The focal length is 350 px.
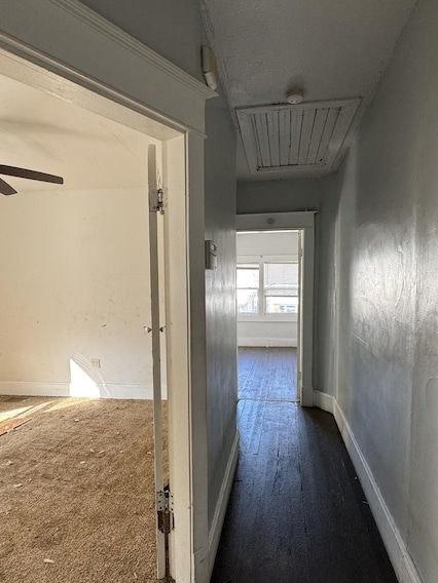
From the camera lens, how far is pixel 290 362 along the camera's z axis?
6037mm

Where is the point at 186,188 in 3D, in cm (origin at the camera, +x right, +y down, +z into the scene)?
(-12, -39, 139)

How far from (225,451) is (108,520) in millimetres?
777

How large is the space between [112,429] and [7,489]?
1.08m

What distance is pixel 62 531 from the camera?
1.92m

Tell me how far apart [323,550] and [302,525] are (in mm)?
206

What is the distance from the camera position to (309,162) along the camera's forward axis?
11.0 ft

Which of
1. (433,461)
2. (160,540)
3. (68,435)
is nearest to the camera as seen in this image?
(433,461)

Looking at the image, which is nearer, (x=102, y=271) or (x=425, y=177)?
(x=425, y=177)

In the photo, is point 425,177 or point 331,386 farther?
point 331,386

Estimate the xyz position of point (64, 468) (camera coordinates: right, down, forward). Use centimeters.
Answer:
(-117, 136, 263)

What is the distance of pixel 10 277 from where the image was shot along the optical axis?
4569mm

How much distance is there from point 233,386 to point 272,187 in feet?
7.50

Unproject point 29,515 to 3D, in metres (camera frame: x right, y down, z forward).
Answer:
(-1.13, 1.35, 2.07)

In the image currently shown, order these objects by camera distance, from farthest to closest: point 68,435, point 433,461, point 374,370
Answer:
1. point 68,435
2. point 374,370
3. point 433,461

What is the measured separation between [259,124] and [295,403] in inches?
114

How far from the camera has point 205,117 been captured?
5.10 ft

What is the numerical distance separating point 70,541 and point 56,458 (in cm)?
111

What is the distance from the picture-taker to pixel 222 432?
2059 millimetres

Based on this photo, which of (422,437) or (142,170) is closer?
(422,437)

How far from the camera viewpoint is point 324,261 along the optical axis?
3.81m

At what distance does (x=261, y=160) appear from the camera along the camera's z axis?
332 centimetres

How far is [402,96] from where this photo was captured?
1642 millimetres
